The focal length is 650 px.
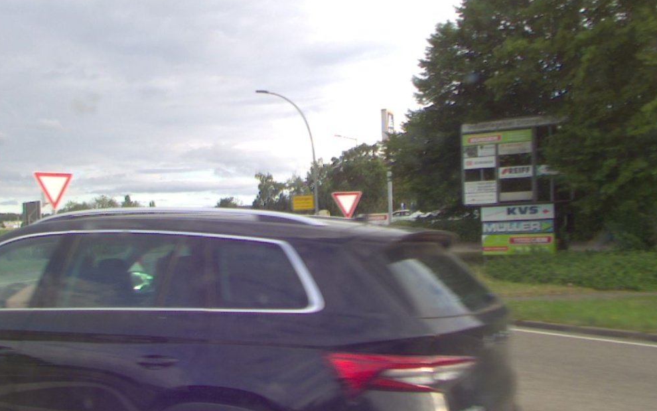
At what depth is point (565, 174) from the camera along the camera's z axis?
22775 mm

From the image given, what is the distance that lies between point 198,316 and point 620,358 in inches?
288

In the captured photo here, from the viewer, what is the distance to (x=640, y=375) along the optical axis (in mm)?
7683

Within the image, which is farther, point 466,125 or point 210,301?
point 466,125

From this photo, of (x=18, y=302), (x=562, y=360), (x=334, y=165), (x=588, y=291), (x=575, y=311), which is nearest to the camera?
(x=18, y=302)

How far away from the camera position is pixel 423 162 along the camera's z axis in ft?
89.6

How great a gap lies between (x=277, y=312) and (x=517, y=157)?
25380mm

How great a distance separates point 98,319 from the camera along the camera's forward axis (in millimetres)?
2909

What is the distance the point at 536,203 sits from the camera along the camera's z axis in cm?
2511

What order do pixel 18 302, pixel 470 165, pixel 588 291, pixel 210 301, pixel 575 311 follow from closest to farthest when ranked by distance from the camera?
pixel 210 301 → pixel 18 302 → pixel 575 311 → pixel 588 291 → pixel 470 165

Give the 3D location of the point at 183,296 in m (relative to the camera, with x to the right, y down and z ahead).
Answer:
(-0.64, 0.38, 2.78)

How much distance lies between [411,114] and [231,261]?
2868 cm

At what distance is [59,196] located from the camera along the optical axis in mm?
12594

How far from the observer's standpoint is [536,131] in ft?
83.7

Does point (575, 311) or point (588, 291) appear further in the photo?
point (588, 291)

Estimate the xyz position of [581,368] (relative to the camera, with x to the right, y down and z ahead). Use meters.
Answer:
(2.93, 1.84, 8.02)

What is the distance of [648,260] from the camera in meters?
18.8

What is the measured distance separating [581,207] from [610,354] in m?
18.0

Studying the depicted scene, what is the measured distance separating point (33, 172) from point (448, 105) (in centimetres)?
1898

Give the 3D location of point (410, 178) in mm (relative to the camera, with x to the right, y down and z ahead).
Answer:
(3476, -1110, 29349)

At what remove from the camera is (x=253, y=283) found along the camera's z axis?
3128mm

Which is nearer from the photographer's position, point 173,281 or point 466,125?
point 173,281

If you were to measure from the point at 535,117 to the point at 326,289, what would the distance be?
23.9 meters
